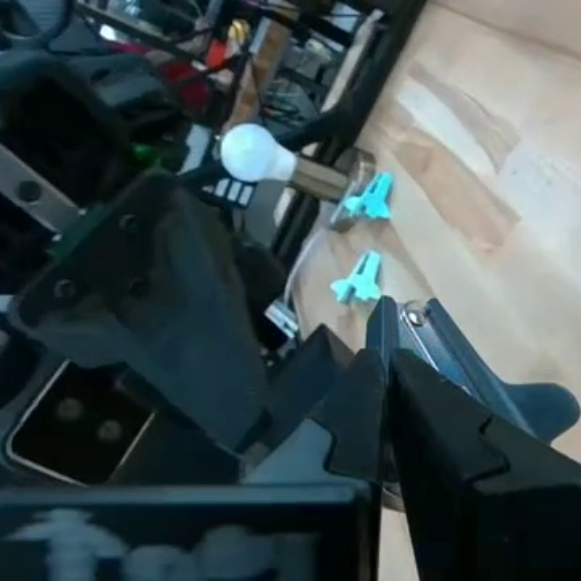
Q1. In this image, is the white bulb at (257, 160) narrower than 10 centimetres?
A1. Yes.

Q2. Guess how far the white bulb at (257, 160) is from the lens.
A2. 53.7 centimetres.

